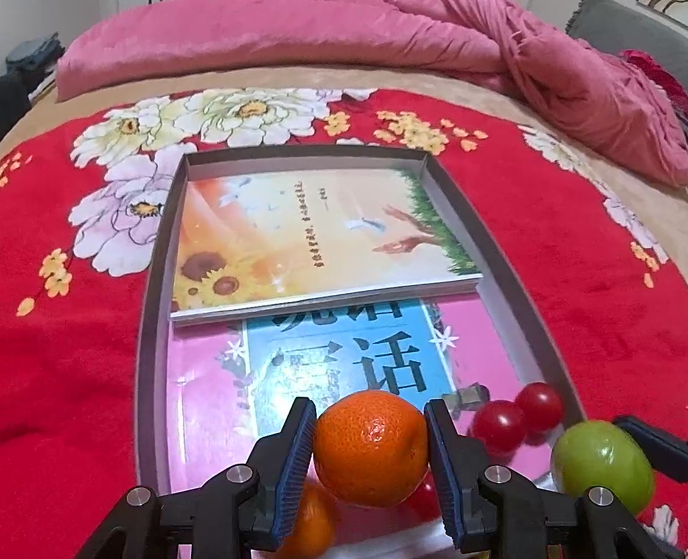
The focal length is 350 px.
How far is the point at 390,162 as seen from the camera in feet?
1.020

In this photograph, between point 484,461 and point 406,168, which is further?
point 406,168

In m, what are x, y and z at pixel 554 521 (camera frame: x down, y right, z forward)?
(0.054, 0.048, 0.054)

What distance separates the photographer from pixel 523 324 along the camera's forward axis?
8.09 inches

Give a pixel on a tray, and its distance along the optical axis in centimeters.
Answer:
[515,293], 21.5 centimeters

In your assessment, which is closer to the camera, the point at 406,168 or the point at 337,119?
the point at 406,168

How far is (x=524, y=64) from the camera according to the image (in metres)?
0.505

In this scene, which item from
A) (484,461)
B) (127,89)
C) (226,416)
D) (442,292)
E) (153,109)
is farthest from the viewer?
(127,89)

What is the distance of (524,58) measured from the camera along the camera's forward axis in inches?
19.42

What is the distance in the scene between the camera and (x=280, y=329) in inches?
7.83

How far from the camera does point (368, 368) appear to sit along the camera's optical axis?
0.624ft

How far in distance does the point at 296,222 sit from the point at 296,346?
97 millimetres

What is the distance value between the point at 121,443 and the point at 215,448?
0.187 ft

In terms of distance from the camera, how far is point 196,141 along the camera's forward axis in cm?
31.7

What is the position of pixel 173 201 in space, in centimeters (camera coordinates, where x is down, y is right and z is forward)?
(-6.0, -12.6, 23.3)

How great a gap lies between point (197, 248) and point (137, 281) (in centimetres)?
4.8

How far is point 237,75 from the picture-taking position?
0.491 meters
